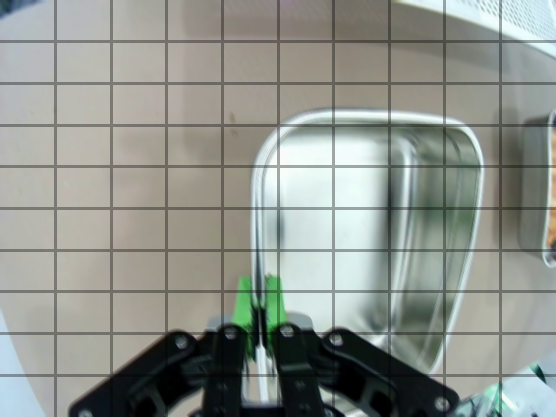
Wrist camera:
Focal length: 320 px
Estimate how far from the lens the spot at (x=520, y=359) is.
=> Relative to the camera, the spot at (x=520, y=359) sits at a depth of 38.9 centimetres.
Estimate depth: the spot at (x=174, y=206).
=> From the viewpoint of this photo, the spot at (x=174, y=206) is 29.2 centimetres away.
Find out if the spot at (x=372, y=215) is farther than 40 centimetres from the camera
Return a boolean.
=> False
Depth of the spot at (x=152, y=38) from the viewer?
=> From the look of it, the spot at (x=152, y=38) is 26.8 centimetres from the camera.
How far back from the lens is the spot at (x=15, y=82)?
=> Looking through the camera, the spot at (x=15, y=82) is about 24.9 centimetres away.
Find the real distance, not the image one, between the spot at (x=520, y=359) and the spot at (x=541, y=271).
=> Measured point to point, the spot at (x=520, y=359) and the spot at (x=541, y=271) are 16.7 centimetres apart.
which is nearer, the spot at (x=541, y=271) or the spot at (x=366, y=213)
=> Looking at the spot at (x=541, y=271) and the spot at (x=366, y=213), what sits nearer the lens is the spot at (x=366, y=213).
